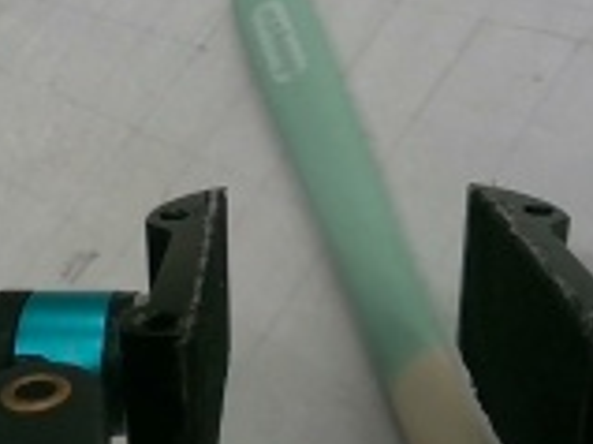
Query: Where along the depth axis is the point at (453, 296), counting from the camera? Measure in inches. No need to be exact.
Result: ~5 inches
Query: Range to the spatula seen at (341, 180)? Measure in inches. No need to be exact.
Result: ~6 inches
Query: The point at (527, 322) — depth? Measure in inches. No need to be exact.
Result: ~3 inches
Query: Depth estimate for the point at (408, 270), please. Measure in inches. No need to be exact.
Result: ~5 inches
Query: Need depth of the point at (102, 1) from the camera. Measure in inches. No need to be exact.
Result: ~8 inches
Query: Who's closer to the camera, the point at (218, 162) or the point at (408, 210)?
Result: the point at (408, 210)
